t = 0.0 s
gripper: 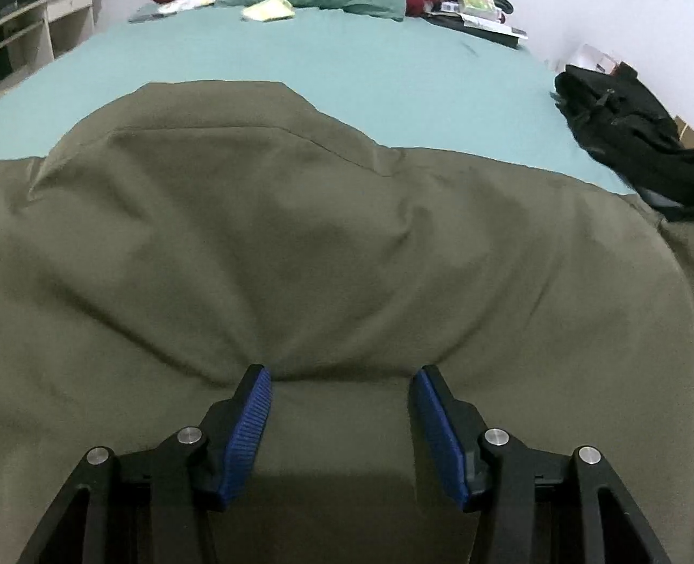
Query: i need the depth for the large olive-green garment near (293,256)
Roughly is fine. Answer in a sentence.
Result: The camera is 0.12 m from the large olive-green garment near (293,256).
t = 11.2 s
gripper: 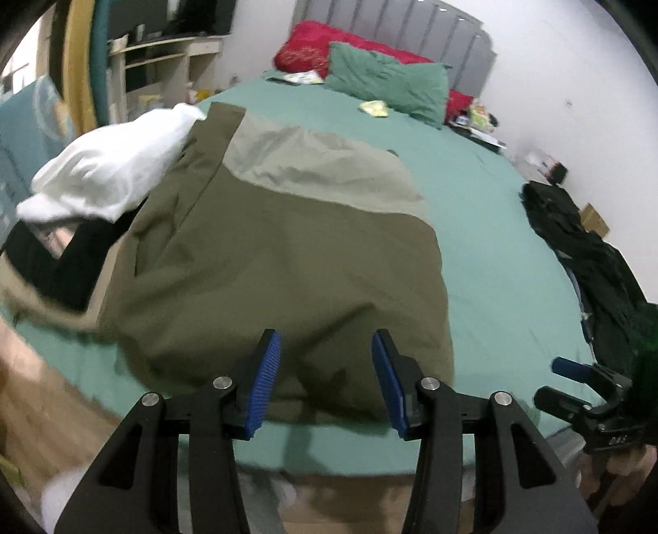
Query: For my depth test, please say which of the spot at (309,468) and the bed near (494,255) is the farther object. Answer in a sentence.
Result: I'd go with the bed near (494,255).
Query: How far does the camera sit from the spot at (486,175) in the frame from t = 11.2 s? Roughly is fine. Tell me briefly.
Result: 0.74 m or so.
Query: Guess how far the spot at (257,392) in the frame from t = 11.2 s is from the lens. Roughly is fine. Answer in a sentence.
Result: That's 0.07 m.
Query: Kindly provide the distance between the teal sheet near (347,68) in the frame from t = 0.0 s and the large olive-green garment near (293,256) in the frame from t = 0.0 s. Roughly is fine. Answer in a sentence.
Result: It comes to 0.37 m.
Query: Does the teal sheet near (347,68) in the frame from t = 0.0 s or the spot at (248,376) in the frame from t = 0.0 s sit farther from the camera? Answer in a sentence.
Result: The teal sheet near (347,68) in the frame from t = 0.0 s is the farther one.
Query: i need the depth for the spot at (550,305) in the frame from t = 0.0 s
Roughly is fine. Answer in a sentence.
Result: That's 0.13 m.
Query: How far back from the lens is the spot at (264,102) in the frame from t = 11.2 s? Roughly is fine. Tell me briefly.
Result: Estimated at 0.67 m.
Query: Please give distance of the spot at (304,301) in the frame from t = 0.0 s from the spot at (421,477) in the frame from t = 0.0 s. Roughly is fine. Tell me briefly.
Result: About 0.07 m.
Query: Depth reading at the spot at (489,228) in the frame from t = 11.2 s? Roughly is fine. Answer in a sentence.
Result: It's about 0.47 m away.
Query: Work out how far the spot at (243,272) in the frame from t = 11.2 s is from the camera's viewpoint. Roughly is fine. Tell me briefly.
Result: Depth: 0.18 m.
